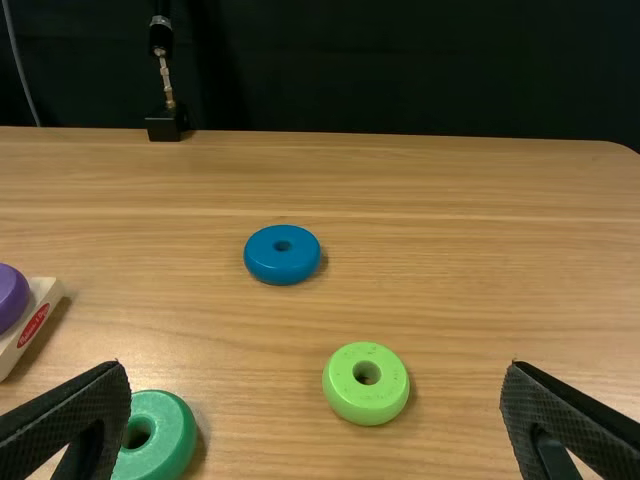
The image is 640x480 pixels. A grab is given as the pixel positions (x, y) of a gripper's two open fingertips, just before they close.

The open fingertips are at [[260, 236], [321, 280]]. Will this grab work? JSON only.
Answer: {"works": true}

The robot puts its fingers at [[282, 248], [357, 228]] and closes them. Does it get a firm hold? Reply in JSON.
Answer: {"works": false, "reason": "finger_hits_object"}

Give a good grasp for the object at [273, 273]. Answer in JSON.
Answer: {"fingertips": [[233, 261], [330, 257]]}

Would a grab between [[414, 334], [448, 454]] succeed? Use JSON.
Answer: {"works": false, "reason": "misses"}

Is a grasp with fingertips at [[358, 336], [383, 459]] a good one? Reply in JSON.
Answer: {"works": true}

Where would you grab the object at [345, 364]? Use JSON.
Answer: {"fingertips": [[306, 377], [423, 403]]}

